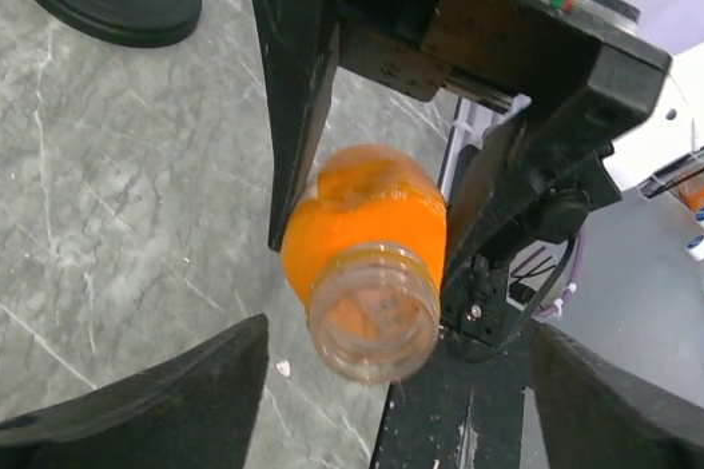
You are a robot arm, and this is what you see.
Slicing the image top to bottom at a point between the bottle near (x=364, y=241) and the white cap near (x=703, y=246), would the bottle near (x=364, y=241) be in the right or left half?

Left

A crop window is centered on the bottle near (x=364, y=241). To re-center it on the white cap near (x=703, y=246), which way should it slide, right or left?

Right

